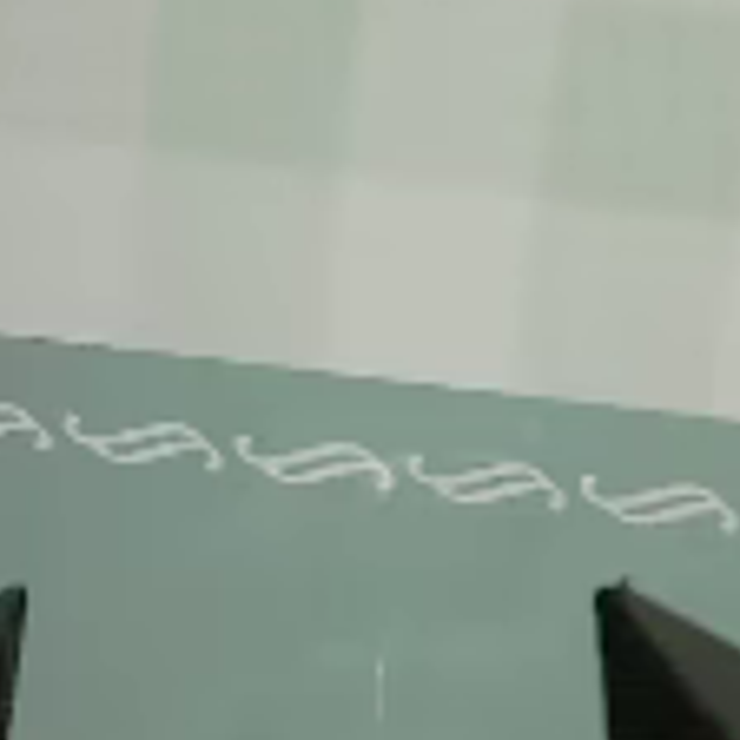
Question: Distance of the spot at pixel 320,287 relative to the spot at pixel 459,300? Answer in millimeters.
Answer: 29 mm

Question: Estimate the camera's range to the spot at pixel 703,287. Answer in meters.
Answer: 0.320 m

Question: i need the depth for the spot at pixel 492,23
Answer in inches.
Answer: 12.2 in

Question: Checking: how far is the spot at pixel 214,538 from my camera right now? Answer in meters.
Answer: 0.326 m

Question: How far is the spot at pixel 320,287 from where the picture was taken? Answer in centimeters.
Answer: 31.8 cm

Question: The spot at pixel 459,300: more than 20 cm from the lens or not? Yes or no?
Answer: yes

